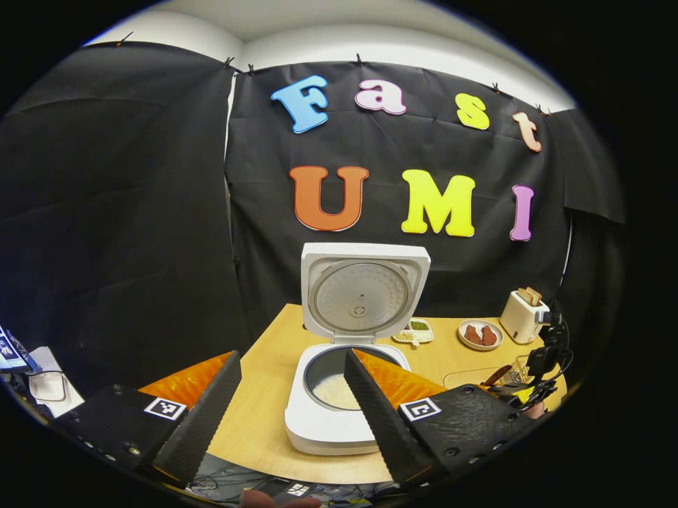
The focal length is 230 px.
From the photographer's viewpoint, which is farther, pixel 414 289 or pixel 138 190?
pixel 138 190

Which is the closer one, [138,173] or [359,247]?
[359,247]

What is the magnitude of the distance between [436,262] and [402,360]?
606mm

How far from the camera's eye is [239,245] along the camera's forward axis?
36.17 inches

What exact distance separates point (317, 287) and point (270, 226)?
0.598m

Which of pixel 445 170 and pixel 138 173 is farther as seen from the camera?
pixel 445 170

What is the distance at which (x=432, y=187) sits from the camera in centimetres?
83.5

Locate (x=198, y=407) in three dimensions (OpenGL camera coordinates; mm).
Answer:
(-55, -75, -59)

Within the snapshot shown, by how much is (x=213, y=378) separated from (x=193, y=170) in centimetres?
85.2

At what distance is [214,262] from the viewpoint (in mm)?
811

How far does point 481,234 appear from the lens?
835mm

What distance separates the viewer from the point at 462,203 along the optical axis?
831 mm

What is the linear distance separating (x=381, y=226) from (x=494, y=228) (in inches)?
20.66

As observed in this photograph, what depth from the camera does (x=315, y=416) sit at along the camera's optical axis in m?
0.245

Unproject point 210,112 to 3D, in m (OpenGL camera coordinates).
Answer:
(-0.498, 0.682, -0.642)

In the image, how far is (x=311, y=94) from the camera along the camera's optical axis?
0.755 metres

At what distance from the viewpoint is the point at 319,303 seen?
1.355 ft
